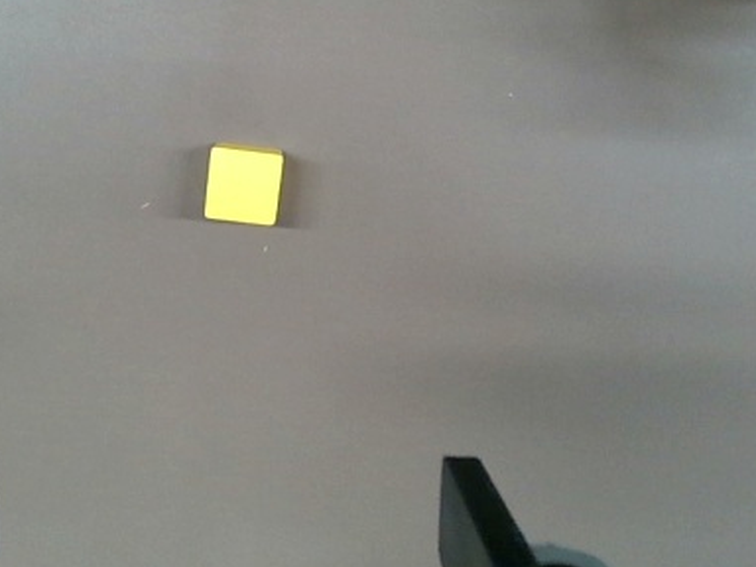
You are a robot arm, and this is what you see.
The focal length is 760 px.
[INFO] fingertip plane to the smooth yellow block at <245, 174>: 37 cm
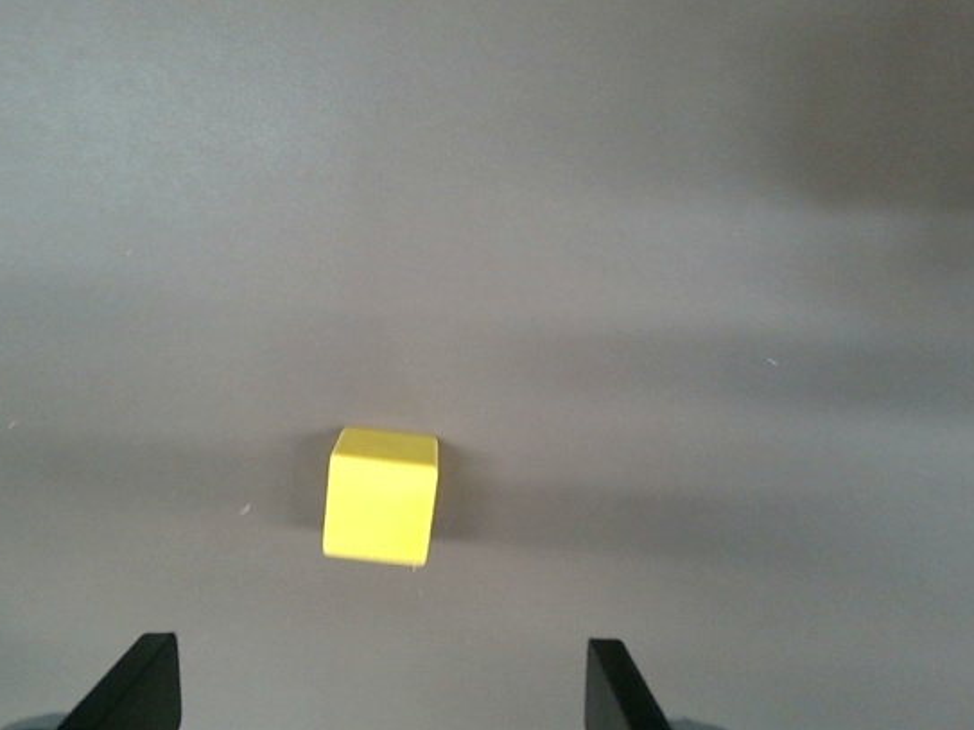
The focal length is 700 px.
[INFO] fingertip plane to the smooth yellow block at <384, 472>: 16 cm
